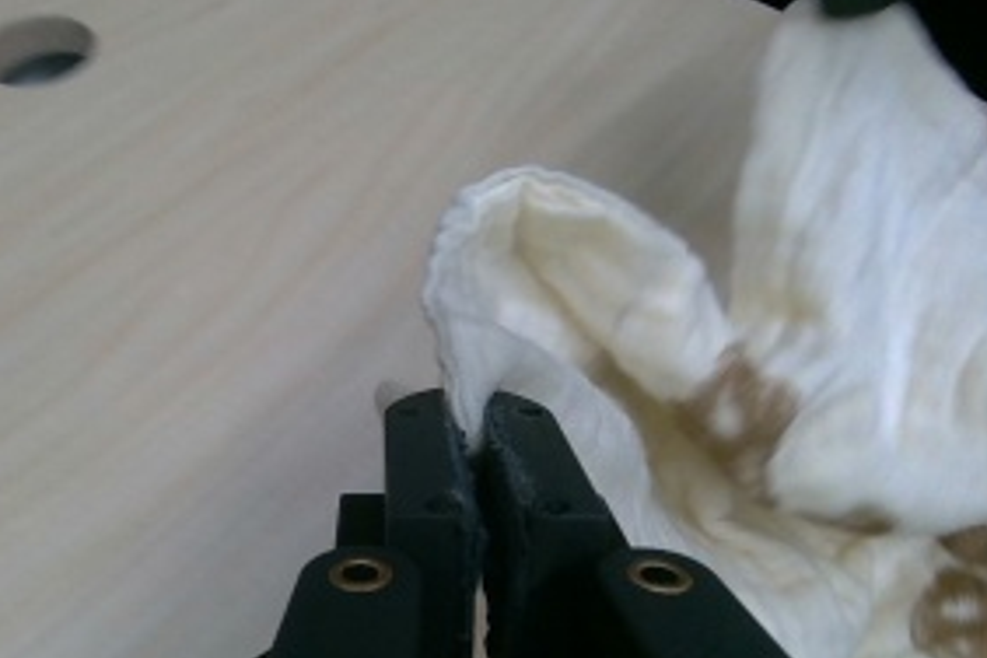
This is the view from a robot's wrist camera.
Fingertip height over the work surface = 0.10 m
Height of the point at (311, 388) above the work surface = 0.00 m
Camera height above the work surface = 0.20 m
